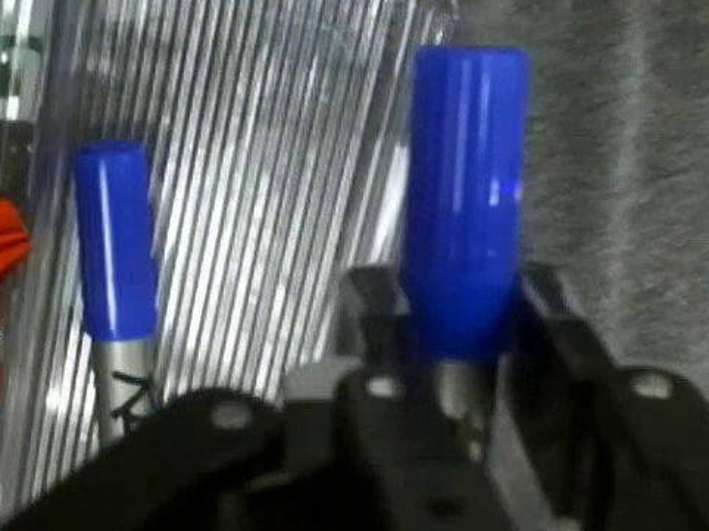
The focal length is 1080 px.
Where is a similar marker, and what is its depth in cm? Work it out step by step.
Location: (116, 240)
Opposite edges: (80, 293), (158, 288)
Apparent size = √((158 − 80)² + (293 − 288)²) = 78 px
Physical size ≈ 1.8 cm
Depth = focal length × physical size ÷ apparent size = 1080 × 1.8 ÷ 78 = 24.9 cm
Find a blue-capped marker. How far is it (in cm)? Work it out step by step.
Location: (467, 202)
Opposite edges: (403, 243), (518, 251)
Apparent size = √((518 − 403)² + (251 − 243)²) = 115 px
Physical size ≈ 1.7 cm
Depth = focal length × physical size ÷ apparent size = 1080 × 1.7 ÷ 115 = 16.0 cm
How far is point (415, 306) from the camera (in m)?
0.166
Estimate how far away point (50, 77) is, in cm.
24.0
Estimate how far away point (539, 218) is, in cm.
25.9
